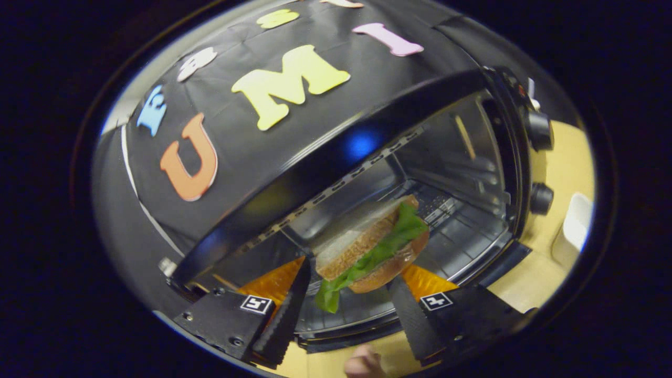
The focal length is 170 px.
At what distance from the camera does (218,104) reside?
15.82 inches

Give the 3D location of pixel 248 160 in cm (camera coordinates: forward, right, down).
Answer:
(46.2, -27.7, -11.4)

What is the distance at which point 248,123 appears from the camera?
44.3 centimetres

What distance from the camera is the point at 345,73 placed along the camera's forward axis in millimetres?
422

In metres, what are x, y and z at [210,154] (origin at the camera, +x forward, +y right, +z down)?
(0.442, -0.432, -0.151)

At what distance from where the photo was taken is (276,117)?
1.476 feet

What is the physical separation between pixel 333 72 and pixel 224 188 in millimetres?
561

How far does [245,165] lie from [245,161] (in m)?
0.015

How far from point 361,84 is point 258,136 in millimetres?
383

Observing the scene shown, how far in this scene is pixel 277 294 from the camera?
72 millimetres

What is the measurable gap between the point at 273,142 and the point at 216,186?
0.260m

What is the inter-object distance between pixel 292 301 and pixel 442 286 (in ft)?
0.267

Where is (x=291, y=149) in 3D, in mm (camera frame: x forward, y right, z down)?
(464, -135, -142)

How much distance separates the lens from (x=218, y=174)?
455 mm

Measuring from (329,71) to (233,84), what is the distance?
0.349 m

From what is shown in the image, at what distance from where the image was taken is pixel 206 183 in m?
0.454

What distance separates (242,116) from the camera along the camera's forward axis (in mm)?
433

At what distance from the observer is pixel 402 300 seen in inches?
2.87
